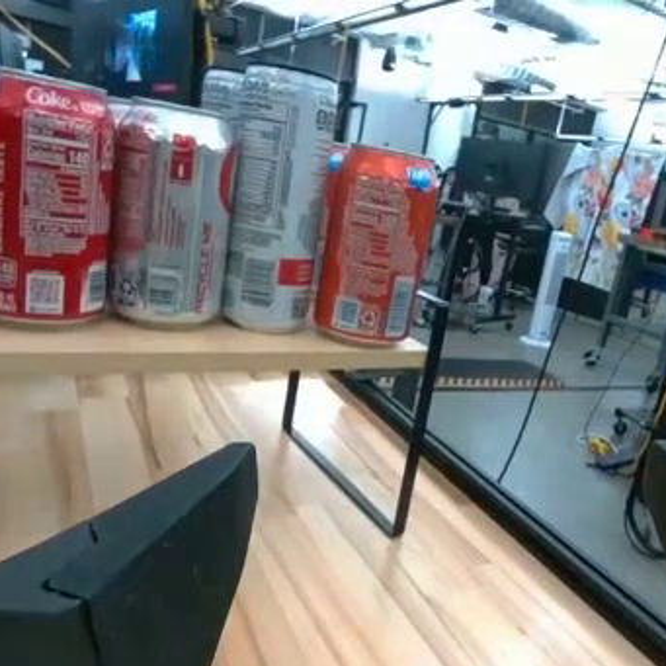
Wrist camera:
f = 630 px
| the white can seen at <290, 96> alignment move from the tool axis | Left by 7.3 centimetres / up by 6.7 centimetres. |
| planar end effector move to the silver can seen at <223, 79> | Left by 12.1 centimetres / up by 7.9 centimetres. |
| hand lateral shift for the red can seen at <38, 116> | Left by 18.3 centimetres. |
